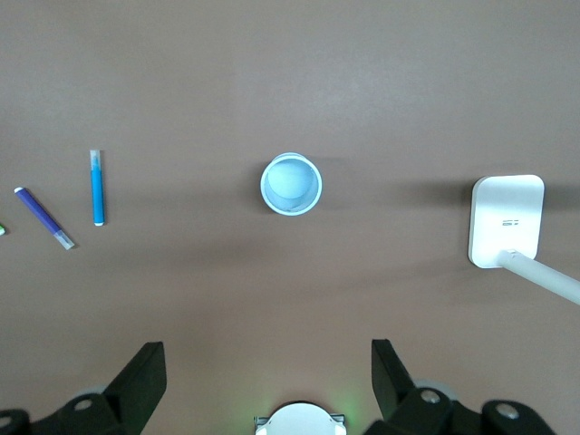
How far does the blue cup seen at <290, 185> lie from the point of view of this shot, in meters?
0.602 m
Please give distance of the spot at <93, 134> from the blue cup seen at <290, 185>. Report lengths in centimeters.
34.3 cm
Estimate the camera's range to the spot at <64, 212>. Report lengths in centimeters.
61.9 cm
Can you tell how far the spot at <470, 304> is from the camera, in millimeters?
668 mm
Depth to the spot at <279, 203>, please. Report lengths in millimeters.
569 mm
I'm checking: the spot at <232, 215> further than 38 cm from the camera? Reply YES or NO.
YES
